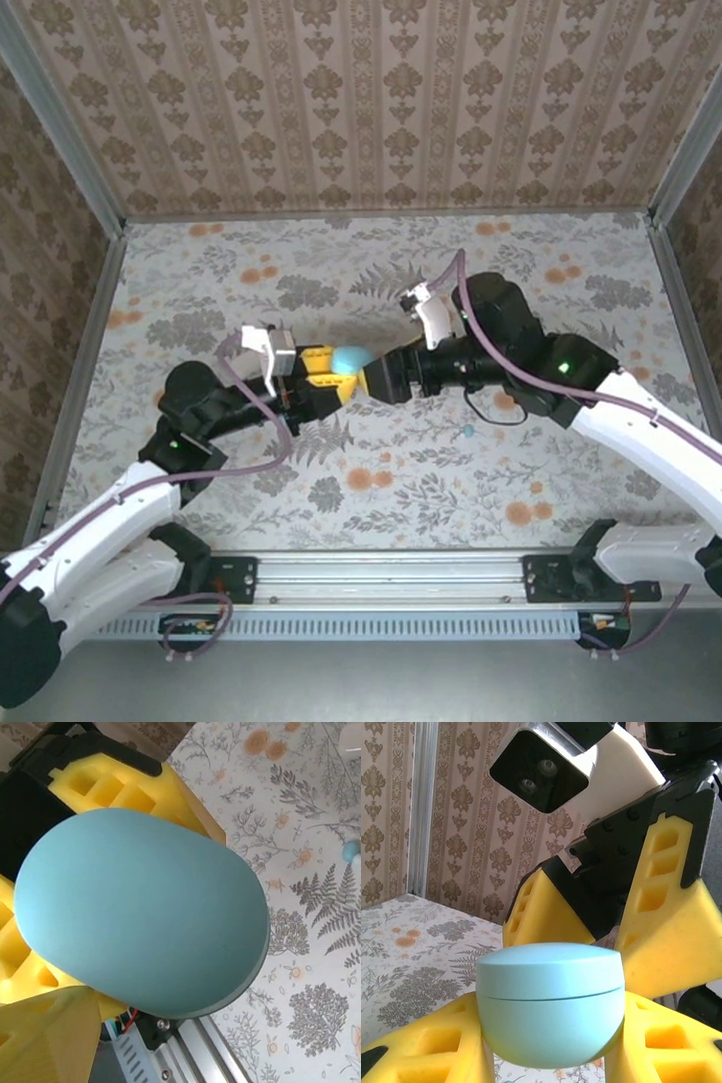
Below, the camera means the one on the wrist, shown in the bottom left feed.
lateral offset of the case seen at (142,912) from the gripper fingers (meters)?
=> Around 0.021 meters to the left.
